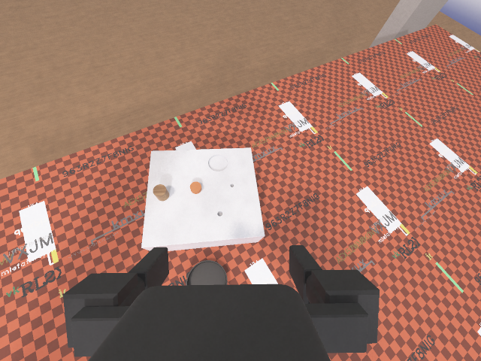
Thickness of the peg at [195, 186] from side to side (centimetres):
1.6cm
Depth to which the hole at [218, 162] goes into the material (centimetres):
0.4cm
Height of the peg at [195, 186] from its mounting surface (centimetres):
0.8cm
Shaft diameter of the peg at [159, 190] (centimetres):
1.7cm
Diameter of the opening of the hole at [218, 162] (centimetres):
3.0cm
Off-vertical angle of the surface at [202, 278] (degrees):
90 degrees
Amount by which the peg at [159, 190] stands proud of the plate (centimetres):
1.9cm
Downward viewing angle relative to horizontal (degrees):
64 degrees
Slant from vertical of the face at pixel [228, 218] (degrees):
90 degrees
